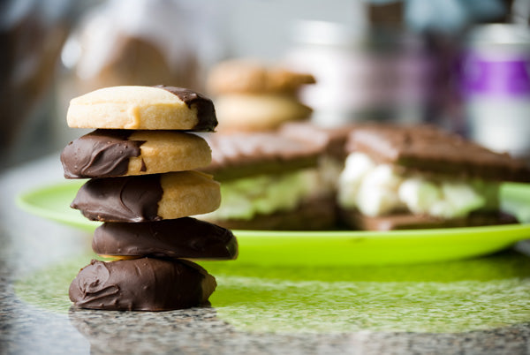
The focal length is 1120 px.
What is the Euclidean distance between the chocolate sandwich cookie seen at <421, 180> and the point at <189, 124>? 174 mm.
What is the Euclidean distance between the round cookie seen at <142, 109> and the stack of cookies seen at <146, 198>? 30 mm.
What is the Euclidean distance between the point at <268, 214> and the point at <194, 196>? 155 mm.
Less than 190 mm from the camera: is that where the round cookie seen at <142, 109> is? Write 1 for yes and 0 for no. 0
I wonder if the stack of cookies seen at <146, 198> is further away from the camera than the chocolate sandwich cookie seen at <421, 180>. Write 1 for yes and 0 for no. 0
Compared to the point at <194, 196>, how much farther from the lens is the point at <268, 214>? 152 mm.
